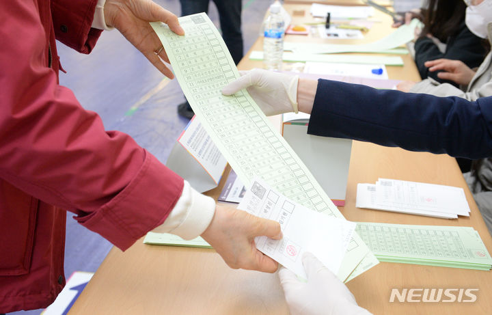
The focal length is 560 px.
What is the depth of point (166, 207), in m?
0.668
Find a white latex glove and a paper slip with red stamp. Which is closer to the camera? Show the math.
White latex glove: pixel (268, 90), depth ≈ 90.3 cm
Paper slip with red stamp: pixel (298, 229), depth ≈ 73.9 cm
Depths: 73.9 < 90.3
Answer: paper slip with red stamp
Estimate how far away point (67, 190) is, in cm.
64.1
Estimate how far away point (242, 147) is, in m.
0.797
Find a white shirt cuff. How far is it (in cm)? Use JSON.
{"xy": [188, 214], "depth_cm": 68.7}
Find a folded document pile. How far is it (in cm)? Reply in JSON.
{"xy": [413, 199], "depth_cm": 89.5}
